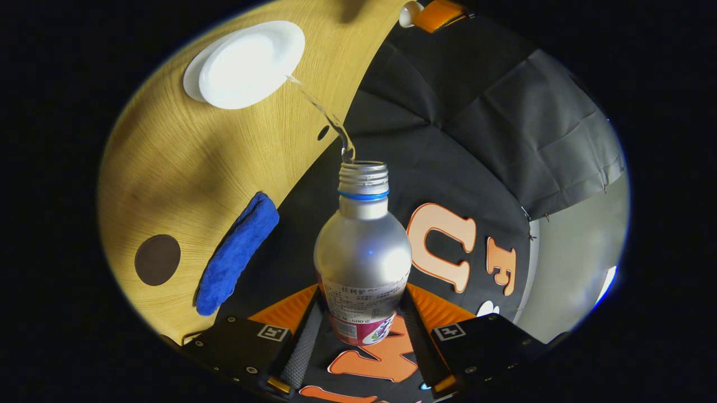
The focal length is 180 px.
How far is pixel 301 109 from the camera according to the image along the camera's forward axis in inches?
11.70

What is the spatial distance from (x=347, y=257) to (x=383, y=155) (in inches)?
21.83

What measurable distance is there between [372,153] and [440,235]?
0.377 m

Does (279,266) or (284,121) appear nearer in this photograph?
(284,121)

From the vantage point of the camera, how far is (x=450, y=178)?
61.8 cm

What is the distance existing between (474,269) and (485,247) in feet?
0.446

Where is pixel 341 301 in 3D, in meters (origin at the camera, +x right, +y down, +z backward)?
(-0.011, 0.067, -0.096)

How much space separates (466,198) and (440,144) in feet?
0.883

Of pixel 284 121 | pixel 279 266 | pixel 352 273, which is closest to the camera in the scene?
pixel 352 273

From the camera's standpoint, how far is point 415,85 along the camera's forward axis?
0.504 metres

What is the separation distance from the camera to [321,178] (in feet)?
1.663

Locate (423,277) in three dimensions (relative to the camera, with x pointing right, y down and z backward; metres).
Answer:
(0.176, 0.226, -0.444)

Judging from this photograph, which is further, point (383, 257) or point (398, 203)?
point (398, 203)

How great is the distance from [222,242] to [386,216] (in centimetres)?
31.8

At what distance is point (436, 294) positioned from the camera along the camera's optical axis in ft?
1.422

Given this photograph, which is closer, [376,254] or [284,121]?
[376,254]

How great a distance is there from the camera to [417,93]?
1.765 ft

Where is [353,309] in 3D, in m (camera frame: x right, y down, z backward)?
(-0.005, 0.073, -0.096)

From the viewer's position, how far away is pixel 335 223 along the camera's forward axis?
0.099 m

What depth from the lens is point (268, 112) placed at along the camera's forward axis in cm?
21.5

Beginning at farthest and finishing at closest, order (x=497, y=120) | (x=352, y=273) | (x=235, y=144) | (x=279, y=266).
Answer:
(x=497, y=120) → (x=279, y=266) → (x=235, y=144) → (x=352, y=273)

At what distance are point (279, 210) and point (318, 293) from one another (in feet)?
1.229

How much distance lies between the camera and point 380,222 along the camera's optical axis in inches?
3.72
